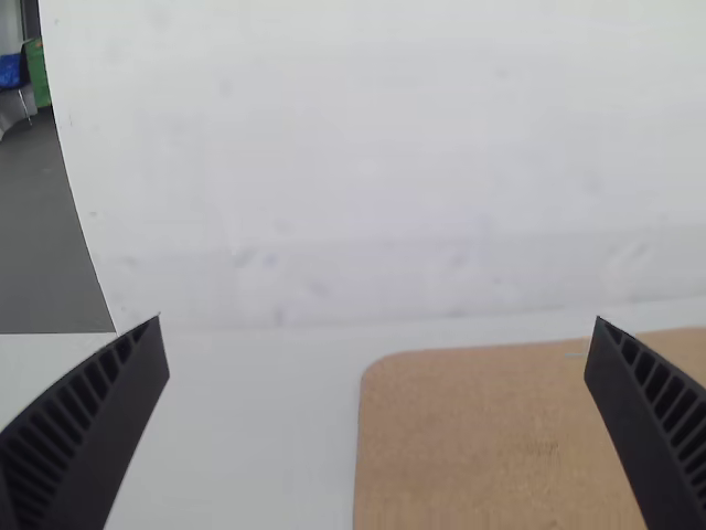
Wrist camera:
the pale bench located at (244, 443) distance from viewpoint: 41.3 centimeters.
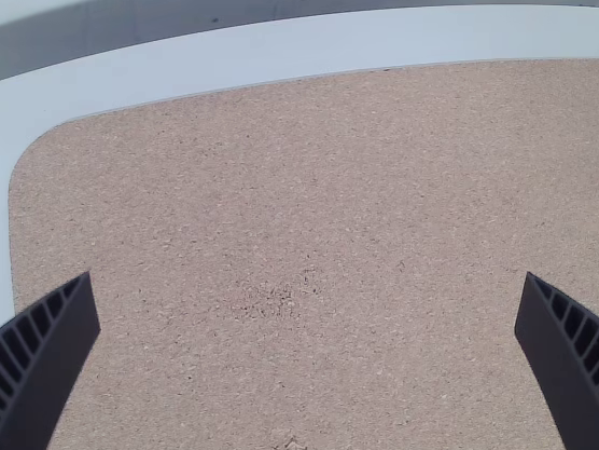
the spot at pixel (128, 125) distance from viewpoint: 30.1 centimeters.
